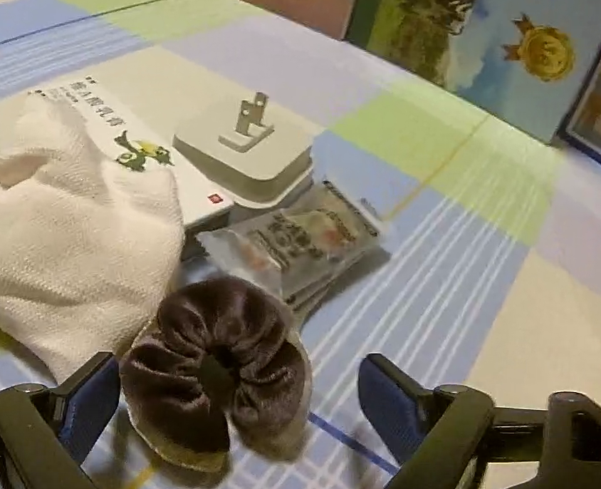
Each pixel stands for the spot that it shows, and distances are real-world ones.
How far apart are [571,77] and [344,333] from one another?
0.303 metres

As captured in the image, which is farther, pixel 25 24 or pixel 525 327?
pixel 25 24

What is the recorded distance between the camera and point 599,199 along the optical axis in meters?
0.373

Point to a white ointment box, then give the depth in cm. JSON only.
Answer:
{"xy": [106, 113], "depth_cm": 23.9}

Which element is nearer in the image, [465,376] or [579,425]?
[579,425]

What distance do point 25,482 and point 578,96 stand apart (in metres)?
0.451

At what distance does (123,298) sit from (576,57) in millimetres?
374

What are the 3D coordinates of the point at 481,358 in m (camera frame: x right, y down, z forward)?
(0.081, 0.050, 0.226)

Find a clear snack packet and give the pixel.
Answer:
(304, 242)

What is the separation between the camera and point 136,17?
0.389 meters

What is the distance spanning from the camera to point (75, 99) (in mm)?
242

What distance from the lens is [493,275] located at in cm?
27.0

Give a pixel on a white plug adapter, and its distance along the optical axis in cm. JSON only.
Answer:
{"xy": [247, 149], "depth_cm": 24.3}

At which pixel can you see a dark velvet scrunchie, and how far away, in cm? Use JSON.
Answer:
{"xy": [220, 377], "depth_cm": 15.5}

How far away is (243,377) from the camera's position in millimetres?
155

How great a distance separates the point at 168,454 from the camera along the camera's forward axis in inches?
5.78

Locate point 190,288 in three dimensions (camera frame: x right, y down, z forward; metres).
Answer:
(-0.033, 0.013, 0.160)

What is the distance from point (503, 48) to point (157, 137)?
0.968 ft

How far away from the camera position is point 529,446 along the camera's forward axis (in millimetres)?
87

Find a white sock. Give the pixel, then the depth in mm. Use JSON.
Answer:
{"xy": [77, 242], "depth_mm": 162}

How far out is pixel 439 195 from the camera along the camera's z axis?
1.014 ft

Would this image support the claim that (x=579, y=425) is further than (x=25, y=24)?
No
